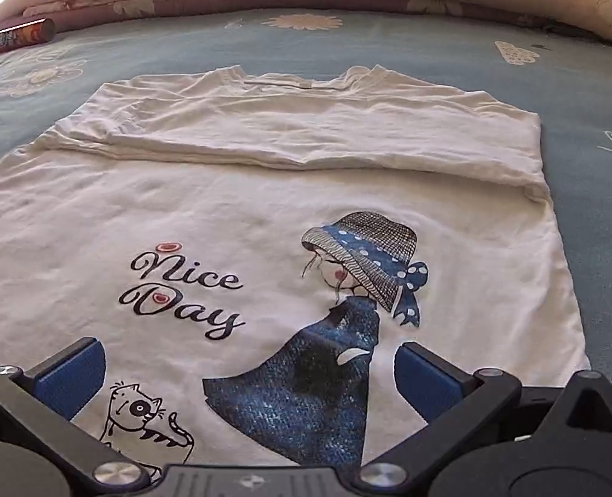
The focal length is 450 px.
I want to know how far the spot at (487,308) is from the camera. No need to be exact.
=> Somewhere near 21cm.
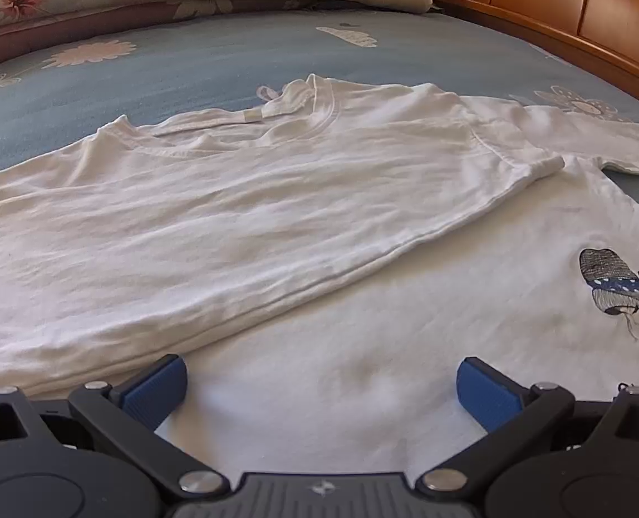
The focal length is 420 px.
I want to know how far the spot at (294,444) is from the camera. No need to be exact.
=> Somewhere near 13cm.
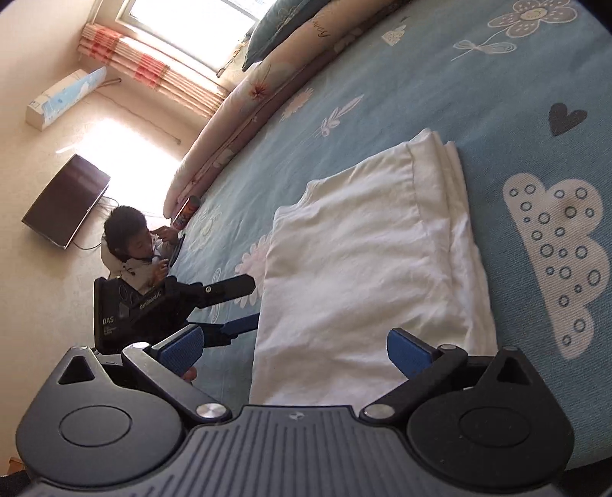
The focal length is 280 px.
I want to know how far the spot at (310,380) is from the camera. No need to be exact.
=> Somewhere near 22cm.
